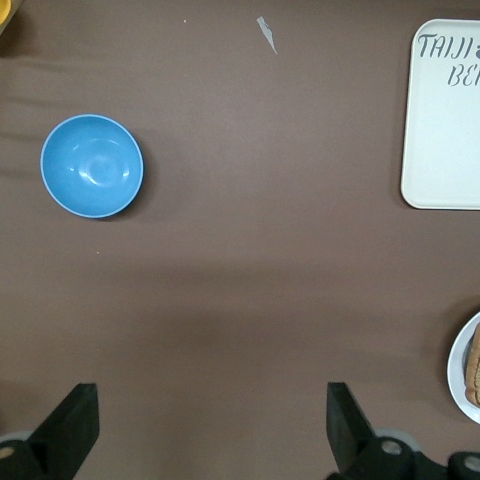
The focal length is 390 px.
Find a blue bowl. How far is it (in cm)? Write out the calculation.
Location: (91, 162)
Edge pixels: (92, 114), (92, 217)
Size in pixels = 217 - 114 = 103 px
Real size ≈ 13.6 cm
Depth = focal length * real size / size in pixels = 390 * 13.6 / 103 = 51.5 cm
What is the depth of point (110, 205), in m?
0.543
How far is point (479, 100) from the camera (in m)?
0.562
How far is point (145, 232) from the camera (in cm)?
57.4
